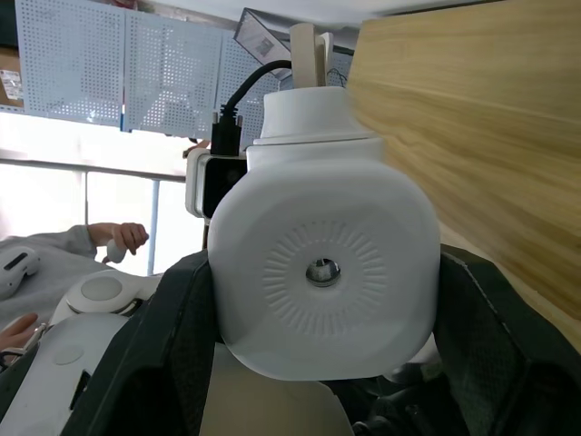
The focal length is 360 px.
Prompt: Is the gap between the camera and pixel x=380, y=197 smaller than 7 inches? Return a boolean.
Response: True

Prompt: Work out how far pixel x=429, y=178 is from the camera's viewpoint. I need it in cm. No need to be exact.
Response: 44 centimeters.

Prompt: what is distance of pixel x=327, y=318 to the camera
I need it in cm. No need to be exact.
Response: 9 centimeters or so.

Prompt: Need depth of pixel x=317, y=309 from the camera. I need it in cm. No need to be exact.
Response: Roughly 9 centimeters from the viewpoint.

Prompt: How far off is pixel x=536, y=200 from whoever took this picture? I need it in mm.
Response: It's about 304 millimeters away.

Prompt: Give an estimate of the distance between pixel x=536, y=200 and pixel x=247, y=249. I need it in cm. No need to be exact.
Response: ~31 centimeters

